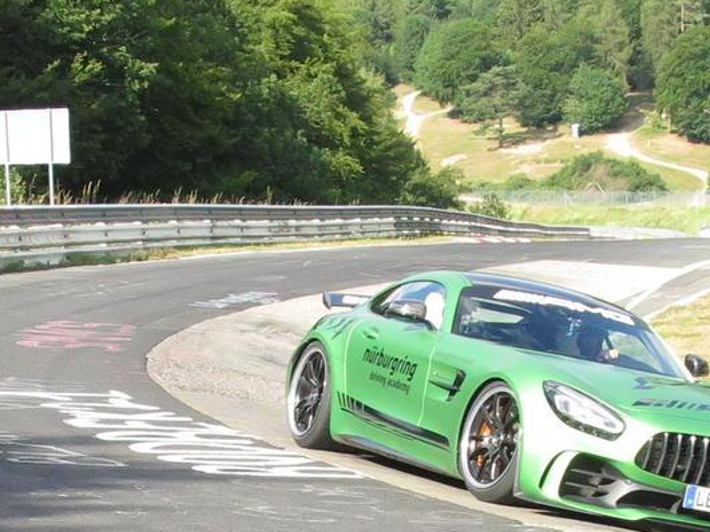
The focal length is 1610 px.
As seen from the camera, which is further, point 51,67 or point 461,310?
point 51,67

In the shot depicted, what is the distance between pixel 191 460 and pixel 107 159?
5039 cm

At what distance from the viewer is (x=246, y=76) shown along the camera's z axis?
75518 mm

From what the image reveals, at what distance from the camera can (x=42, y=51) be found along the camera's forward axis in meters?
57.1

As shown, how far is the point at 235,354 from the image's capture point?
661 inches

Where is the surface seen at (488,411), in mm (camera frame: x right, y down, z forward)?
(732, 795, 8909)

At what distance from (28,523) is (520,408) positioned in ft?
9.13

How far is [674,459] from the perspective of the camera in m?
8.27

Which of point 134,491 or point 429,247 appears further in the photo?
point 429,247

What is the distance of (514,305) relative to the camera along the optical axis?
33.0 feet

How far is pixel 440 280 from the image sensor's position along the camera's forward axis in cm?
1046

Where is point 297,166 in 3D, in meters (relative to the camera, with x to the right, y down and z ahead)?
(-2.68, -4.63, 74.79)

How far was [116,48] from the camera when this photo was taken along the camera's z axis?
59180 millimetres

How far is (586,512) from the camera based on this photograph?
8423 millimetres

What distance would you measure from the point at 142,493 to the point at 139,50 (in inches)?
2119

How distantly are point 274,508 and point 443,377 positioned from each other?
175 centimetres

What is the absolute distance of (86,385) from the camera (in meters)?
13.1

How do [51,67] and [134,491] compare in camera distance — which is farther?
[51,67]

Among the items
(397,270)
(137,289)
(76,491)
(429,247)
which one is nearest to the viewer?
(76,491)

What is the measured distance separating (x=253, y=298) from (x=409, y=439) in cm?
1340

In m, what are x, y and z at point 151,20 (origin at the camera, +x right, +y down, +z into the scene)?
(-7.87, -9.49, 61.98)

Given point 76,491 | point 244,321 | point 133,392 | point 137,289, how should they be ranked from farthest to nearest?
point 137,289 > point 244,321 > point 133,392 > point 76,491

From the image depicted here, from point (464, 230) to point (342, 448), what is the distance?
1887 inches
